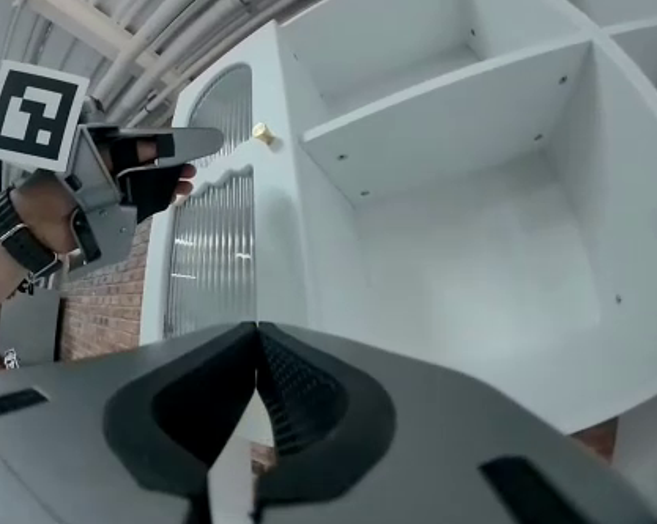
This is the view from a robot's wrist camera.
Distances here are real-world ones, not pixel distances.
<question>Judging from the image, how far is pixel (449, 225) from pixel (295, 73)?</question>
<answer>0.375 meters</answer>
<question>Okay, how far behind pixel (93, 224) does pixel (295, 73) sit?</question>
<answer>0.207 meters</answer>
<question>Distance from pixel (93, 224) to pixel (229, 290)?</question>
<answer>0.167 meters</answer>
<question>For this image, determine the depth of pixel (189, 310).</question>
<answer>0.286 meters</answer>
